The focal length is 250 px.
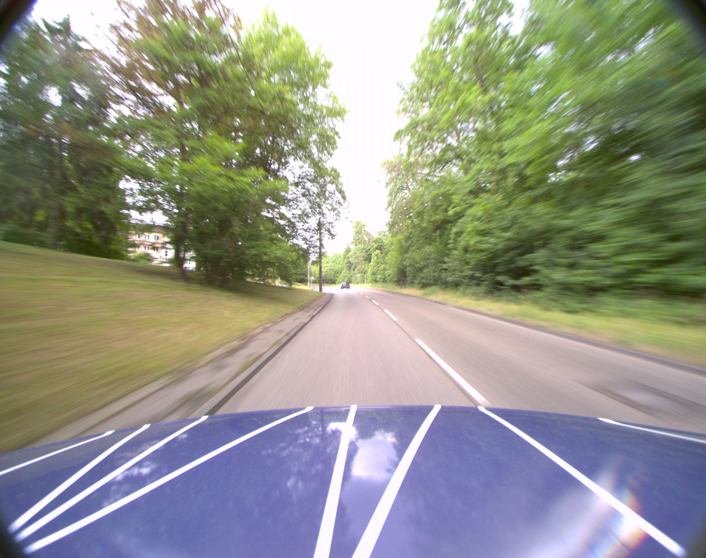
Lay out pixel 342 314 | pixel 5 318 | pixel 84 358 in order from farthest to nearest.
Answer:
pixel 342 314
pixel 5 318
pixel 84 358

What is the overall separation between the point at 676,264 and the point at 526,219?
4.35 meters

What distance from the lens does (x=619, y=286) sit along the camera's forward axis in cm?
621

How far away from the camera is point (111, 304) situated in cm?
662

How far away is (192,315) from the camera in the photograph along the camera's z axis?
782 cm

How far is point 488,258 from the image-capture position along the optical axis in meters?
10.5

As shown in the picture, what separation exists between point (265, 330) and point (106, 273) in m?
7.13

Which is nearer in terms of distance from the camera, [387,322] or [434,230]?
[387,322]

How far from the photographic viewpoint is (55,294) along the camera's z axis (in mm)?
6061

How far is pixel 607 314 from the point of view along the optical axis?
240 inches

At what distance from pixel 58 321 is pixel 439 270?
17489mm

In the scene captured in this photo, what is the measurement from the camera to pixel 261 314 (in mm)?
10136

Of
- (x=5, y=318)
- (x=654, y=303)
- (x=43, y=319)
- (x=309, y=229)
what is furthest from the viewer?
(x=309, y=229)

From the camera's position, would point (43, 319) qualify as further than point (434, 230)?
No

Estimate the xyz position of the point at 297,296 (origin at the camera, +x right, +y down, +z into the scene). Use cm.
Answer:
(-451, 119, 1968)

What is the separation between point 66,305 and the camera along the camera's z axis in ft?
18.8

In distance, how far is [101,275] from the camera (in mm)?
9020

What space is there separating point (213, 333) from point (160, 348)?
63.2 inches

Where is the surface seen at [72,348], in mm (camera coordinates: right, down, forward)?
(-4739, 1120, 4161)

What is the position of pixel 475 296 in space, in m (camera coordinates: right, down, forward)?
(6.17, 0.73, 12.61)

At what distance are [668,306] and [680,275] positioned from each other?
790 millimetres

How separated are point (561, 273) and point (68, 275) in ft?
49.9

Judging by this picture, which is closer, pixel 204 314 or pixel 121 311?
pixel 121 311
